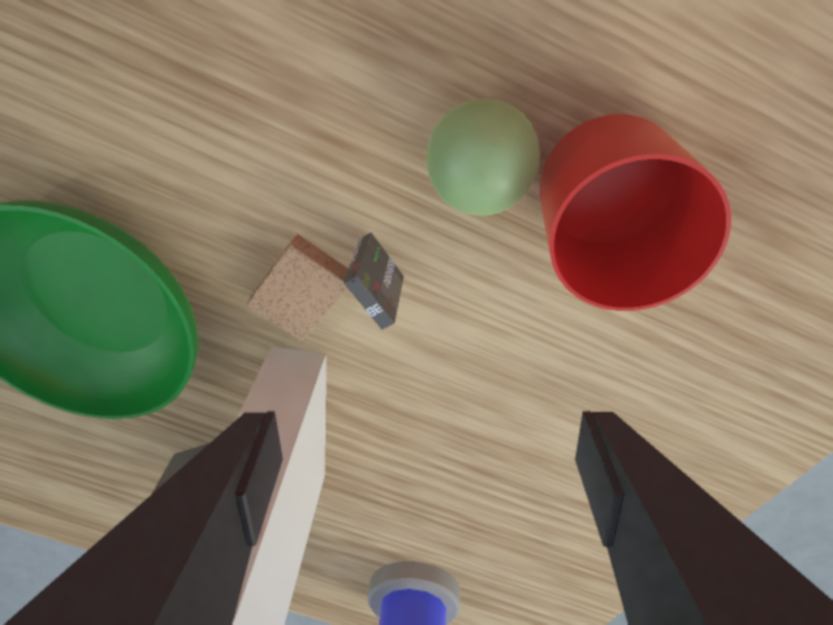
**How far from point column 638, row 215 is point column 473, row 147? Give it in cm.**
about 12.1 cm

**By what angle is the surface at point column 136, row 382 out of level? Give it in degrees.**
about 41 deg

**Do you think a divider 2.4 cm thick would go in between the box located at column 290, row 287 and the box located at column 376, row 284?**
no

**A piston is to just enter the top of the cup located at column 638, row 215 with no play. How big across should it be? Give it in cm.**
about 7.5 cm

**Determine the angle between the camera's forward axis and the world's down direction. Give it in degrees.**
about 35 deg

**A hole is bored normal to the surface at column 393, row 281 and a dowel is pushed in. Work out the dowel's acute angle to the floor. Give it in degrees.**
about 0 deg

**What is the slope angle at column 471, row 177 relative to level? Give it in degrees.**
about 10 deg

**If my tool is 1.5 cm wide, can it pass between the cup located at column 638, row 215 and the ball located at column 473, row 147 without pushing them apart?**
no

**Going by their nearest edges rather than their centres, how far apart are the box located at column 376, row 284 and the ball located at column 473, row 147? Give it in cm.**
about 5.7 cm

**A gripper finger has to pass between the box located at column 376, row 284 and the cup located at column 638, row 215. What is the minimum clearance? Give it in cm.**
about 9.3 cm

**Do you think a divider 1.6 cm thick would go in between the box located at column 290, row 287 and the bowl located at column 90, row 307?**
yes

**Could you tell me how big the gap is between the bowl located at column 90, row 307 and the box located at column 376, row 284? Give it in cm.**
about 10.6 cm

